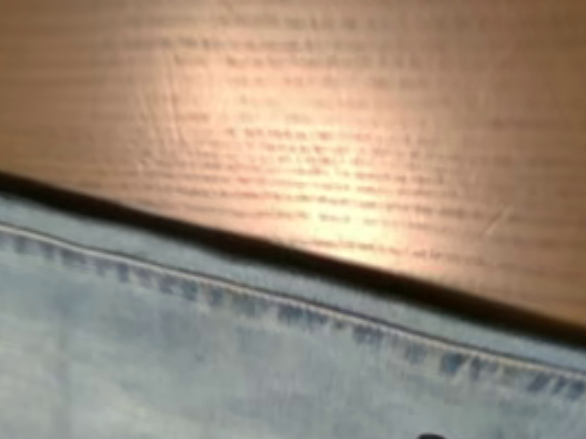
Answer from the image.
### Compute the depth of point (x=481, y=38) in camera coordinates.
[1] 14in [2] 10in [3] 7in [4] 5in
[3]

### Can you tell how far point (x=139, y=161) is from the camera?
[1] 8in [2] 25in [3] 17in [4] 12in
[1]

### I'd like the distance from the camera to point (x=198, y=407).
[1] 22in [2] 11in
[2]

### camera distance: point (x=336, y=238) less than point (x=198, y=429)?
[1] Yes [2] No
[1]

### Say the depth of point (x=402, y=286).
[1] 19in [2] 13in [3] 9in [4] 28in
[3]

